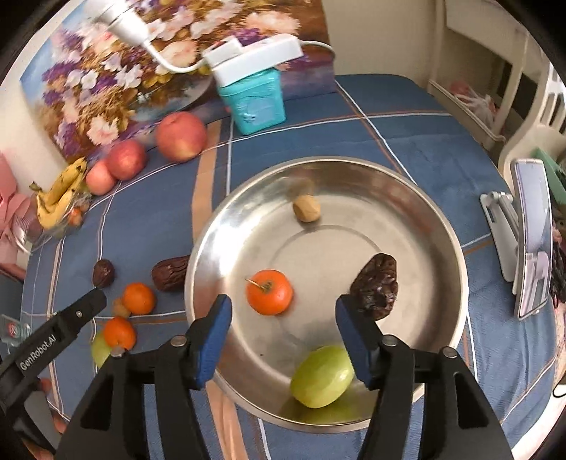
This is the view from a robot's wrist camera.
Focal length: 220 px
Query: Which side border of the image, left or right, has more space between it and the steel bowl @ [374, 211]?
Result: left
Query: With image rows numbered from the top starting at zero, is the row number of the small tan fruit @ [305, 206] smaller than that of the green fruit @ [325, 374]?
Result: yes
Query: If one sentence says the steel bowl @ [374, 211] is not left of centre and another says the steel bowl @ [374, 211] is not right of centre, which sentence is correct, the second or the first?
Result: the first
